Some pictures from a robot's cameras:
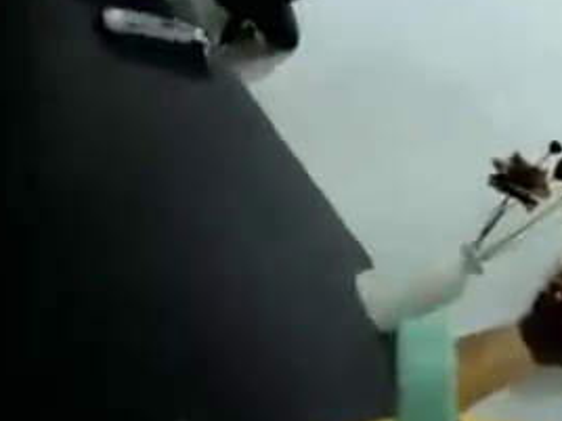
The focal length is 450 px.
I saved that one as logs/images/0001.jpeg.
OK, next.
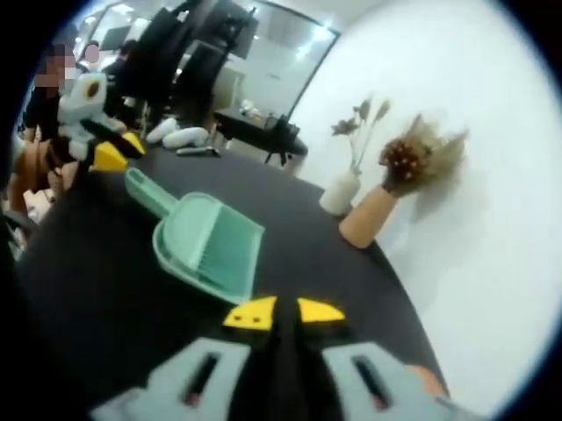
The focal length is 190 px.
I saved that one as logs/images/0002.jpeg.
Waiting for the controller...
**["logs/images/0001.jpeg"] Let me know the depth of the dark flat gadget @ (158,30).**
219 mm

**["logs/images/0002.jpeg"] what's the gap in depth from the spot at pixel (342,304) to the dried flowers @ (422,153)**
69 mm

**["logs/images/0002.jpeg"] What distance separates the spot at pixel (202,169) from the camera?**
350 mm

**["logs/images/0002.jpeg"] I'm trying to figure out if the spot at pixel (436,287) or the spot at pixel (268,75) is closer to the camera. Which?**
The spot at pixel (436,287)

